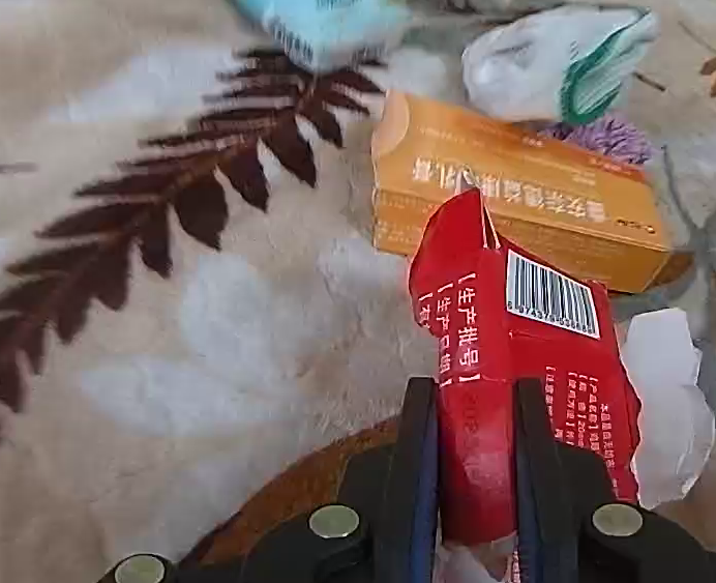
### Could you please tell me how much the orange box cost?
Can't tell from the photo

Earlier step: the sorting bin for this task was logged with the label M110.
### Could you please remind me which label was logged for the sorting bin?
M110

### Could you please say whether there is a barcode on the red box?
Yes, the red box has a barcode on it.

### How long would a straight line from the torn red box at 514,339 to the teal pack at 308,15 be? (Unit: mm)
I'd say 172mm.

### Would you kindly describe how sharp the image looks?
Somewhat soft and slightly blurry

